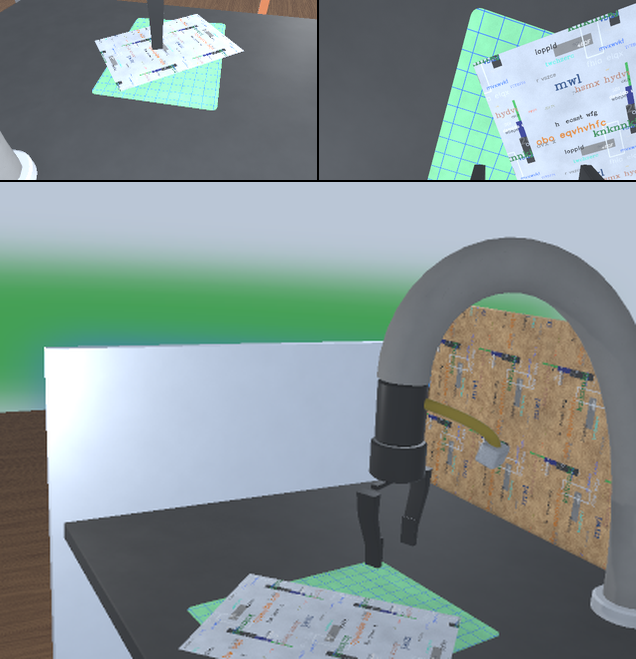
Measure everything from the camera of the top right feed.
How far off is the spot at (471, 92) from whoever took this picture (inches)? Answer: That's 9.1 in.
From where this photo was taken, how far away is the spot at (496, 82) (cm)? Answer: The camera is 22.4 cm from the spot at (496, 82).
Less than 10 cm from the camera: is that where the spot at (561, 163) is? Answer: no
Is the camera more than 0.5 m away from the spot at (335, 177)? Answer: no
